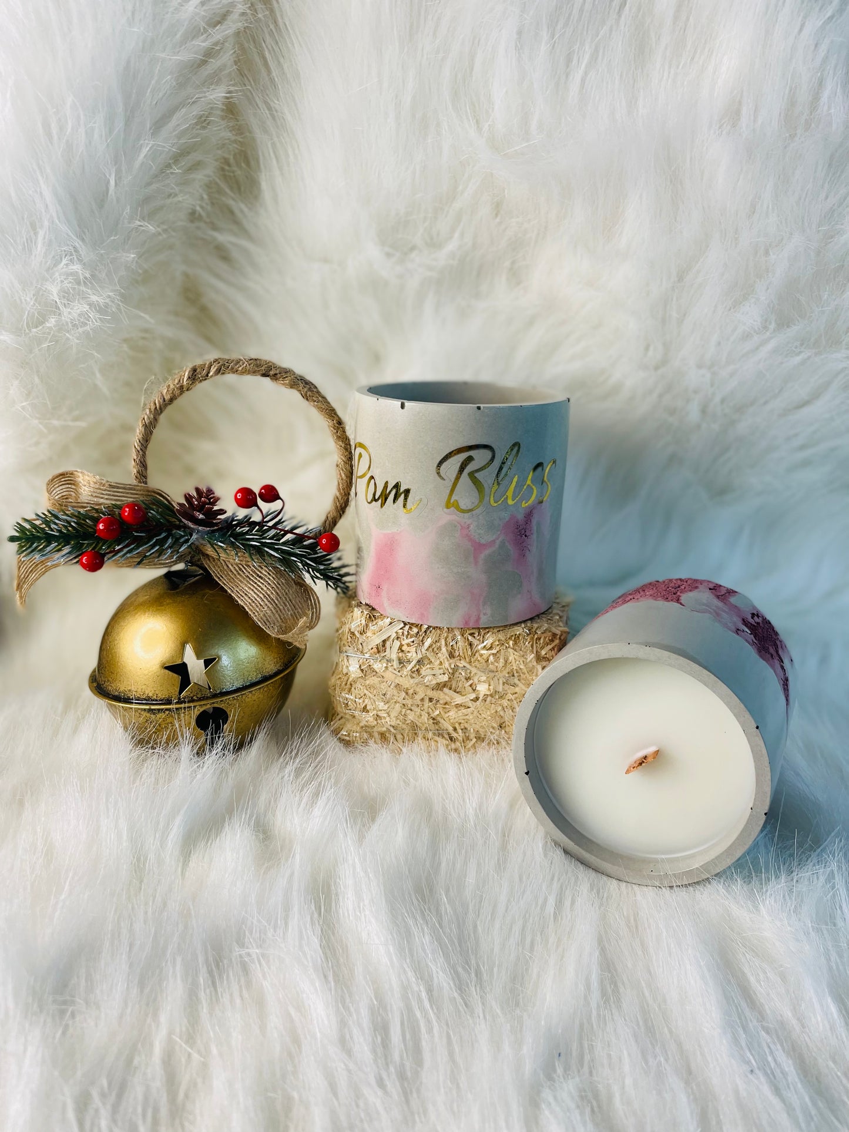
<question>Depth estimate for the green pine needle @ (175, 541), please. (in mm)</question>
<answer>379 mm</answer>
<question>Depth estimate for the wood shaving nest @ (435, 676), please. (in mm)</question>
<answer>383 mm</answer>
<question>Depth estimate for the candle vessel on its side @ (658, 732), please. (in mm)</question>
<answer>333 mm</answer>
